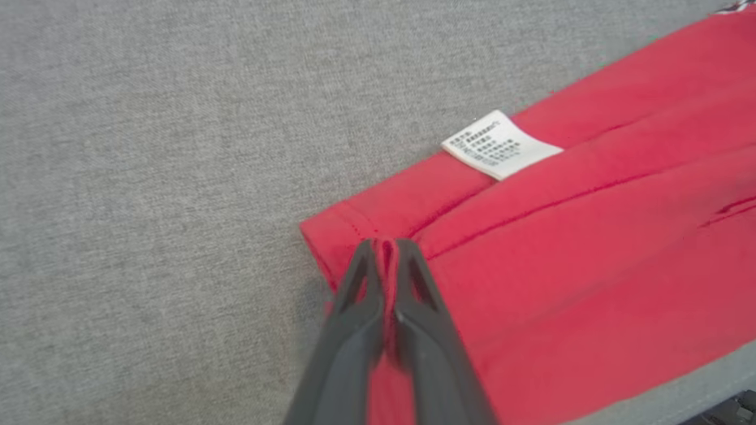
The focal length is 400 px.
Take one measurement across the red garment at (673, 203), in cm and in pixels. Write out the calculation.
True span ≈ 13.0 cm
Edges: (605, 68), (744, 342)
Span in pixels = √((744 − 605)² + (342 − 68)²) = 307 px
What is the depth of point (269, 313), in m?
0.137
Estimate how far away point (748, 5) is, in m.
0.186
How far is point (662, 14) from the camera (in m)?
0.192
